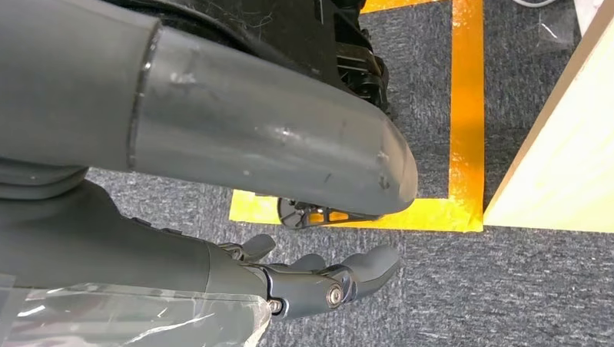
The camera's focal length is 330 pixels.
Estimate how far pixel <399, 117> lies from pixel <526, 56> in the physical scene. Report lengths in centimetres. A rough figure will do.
31
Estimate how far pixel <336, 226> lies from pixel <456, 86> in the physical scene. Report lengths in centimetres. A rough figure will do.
43
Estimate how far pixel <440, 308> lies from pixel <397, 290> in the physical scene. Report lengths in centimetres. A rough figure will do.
9
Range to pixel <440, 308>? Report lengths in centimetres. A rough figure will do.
64
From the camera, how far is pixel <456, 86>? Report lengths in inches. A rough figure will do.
31
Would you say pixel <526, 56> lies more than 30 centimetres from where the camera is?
yes
